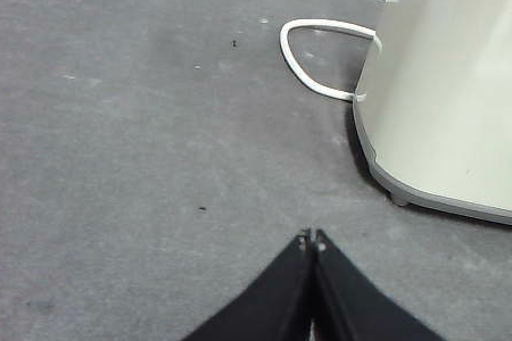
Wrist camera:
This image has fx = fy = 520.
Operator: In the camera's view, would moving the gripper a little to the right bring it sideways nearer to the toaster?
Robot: Yes.
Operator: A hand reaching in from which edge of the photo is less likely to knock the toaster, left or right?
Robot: Left.
